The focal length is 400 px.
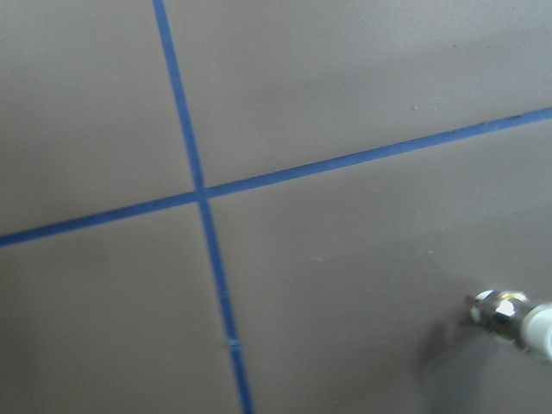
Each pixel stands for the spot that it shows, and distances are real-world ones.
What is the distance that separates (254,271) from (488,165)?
0.771 ft

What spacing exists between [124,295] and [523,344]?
1.046 feet

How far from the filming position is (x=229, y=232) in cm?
35.9

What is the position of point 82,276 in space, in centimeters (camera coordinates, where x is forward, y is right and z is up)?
(35.4, -17.1, -5.9)

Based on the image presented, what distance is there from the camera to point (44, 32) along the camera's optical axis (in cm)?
36.6

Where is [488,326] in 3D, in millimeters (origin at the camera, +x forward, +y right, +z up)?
(334, 177, -98)

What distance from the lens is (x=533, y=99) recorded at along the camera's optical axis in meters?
0.372

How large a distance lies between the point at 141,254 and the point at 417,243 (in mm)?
248

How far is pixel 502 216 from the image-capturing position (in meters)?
0.365

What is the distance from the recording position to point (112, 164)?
361mm

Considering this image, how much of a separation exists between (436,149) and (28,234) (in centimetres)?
37.6

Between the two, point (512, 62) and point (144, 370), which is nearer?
point (144, 370)

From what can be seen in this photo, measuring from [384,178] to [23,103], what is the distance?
1.096 ft

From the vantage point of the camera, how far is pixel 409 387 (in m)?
0.354

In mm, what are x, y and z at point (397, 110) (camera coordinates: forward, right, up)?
(369, 111, 91)

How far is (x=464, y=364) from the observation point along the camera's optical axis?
0.356 m

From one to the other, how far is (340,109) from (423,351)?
0.756ft

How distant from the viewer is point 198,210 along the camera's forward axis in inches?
14.17

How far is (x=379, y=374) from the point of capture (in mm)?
354
